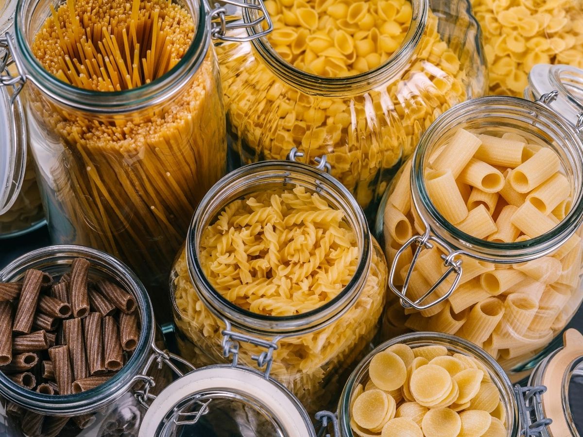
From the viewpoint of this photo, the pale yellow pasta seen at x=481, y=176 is 23 inches away.
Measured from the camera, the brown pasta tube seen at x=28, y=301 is 22 inches away.
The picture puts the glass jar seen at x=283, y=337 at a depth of 21 inches.
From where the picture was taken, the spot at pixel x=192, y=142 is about 22 inches away.
